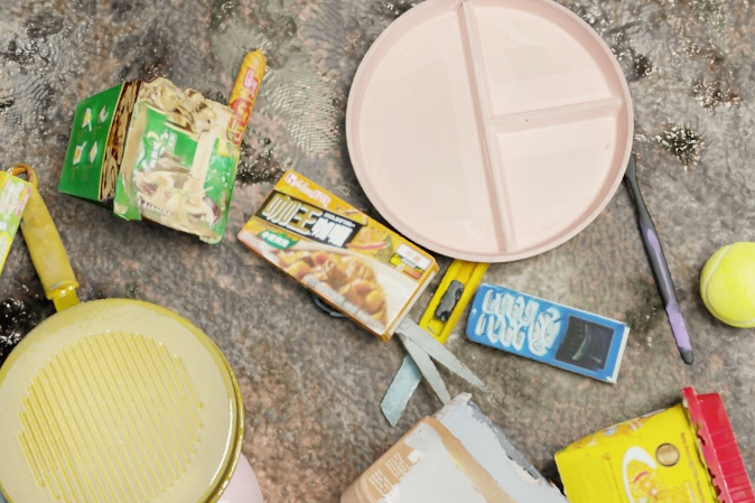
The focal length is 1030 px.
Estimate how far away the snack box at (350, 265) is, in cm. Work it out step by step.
Edge pixels: (261, 204), (416, 301)
Physical size ≈ 14.8 cm
Size in pixels = √((416 − 261)² + (301 − 204)²) = 183 px
Depth = focal length × physical size / size in pixels = 1030 × 14.8 / 183 = 83.3 cm
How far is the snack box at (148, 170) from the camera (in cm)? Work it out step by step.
Edge pixels: (71, 127), (236, 174)
Physical size ≈ 13.9 cm
Size in pixels = √((236 − 71)² + (174 − 127)²) = 172 px
Depth = focal length × physical size / size in pixels = 1030 × 13.9 / 172 = 83.2 cm
